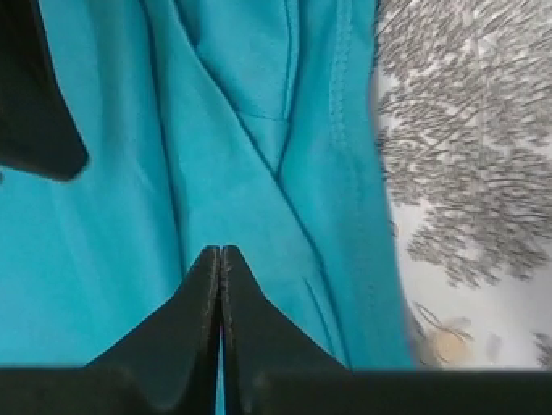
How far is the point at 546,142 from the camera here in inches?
7.23

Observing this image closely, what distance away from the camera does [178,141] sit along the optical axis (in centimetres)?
25.0

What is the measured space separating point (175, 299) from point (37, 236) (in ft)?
0.640

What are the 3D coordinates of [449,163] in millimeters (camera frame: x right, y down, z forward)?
(53, -14, 201)

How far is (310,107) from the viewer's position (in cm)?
22.2

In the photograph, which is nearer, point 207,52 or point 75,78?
point 207,52

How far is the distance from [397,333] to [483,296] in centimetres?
3.0

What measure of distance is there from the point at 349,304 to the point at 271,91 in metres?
0.079

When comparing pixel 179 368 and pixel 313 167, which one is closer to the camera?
pixel 179 368

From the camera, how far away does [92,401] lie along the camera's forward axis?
0.033 meters

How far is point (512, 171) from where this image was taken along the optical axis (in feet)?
0.623

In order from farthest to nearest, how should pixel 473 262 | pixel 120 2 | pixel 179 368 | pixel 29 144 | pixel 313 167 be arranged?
pixel 120 2
pixel 313 167
pixel 473 262
pixel 29 144
pixel 179 368

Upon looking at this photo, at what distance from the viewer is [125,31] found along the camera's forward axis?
0.246 metres

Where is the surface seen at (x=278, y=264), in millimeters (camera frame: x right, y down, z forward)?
(1, 20, 232)

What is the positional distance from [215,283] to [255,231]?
4.75 inches

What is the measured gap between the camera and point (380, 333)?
213 mm

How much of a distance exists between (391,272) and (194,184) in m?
0.085

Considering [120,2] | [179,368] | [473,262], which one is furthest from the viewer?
[120,2]

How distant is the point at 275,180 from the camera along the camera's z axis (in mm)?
230

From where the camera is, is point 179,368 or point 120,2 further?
point 120,2

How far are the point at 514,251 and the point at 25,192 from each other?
0.207 meters

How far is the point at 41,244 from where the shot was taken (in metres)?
0.281

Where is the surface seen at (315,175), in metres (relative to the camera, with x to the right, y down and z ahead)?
(0.013, -0.011, 0.221)
